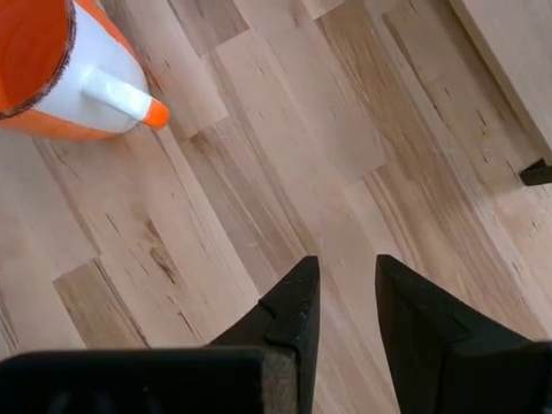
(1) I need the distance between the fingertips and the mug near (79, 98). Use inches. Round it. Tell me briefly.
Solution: Looks like 7 in.
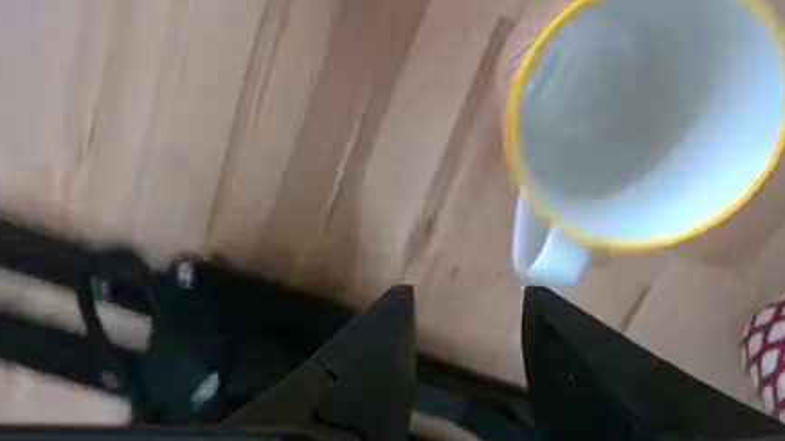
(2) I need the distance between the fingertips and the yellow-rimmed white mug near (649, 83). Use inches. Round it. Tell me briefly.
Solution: Looks like 8 in.
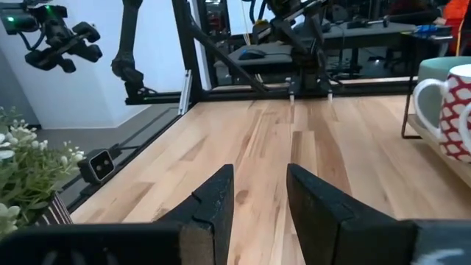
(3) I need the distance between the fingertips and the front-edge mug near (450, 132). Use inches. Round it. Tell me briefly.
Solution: Looks like 12 in.
